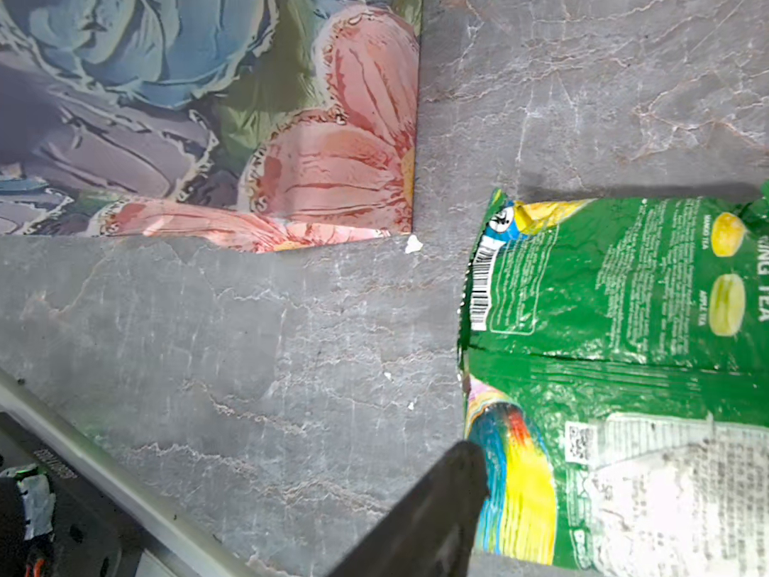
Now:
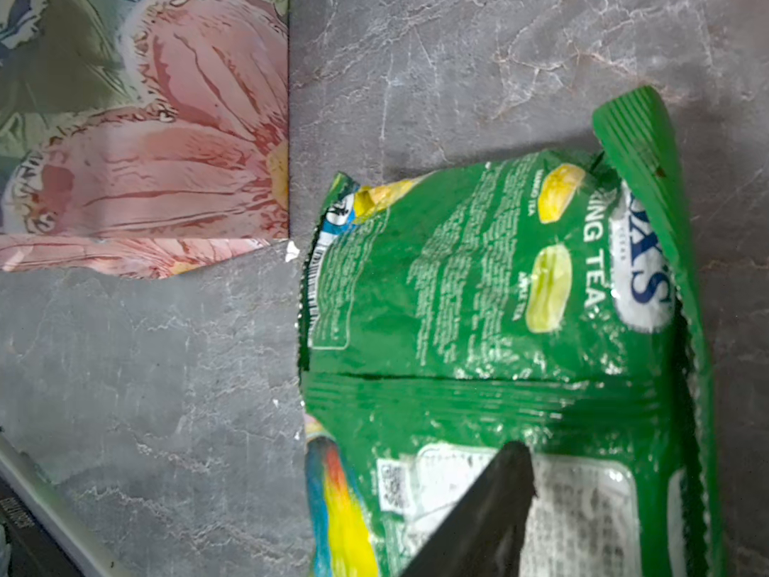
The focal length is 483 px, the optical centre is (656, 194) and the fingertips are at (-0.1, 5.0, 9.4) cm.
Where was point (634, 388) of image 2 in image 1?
out of view
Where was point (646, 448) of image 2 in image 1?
out of view
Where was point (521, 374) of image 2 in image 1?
[705, 365]
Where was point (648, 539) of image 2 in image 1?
out of view
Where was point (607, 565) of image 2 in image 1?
out of view
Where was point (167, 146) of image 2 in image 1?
[339, 145]
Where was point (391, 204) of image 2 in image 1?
[559, 222]
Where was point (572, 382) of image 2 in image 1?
[749, 373]
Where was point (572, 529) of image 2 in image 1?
[742, 475]
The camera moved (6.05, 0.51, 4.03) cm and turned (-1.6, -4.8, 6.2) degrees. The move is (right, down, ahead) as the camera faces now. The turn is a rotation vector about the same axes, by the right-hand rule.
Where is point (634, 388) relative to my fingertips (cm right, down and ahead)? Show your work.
Match in image 1: out of view, so can't triangulate
Depth by eye: about 9.5 cm
Right of the camera: about -0.4 cm
Down from the camera: about 3.6 cm
Offset = (right, down, depth) - fingertips = (-0.4, 3.6, 9.5) - (-0.1, 5.0, 9.4) = (-0.3, -1.4, 0.1) cm
Between the fingers? maybe
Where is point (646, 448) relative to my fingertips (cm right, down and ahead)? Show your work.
Match in image 1: out of view, so can't triangulate
Depth by eye: about 9.3 cm
Right of the camera: about -0.2 cm
Down from the camera: about 4.6 cm
Offset = (right, down, depth) - fingertips = (-0.2, 4.6, 9.3) - (-0.1, 5.0, 9.4) = (-0.1, -0.4, -0.1) cm
Between the fingers? yes
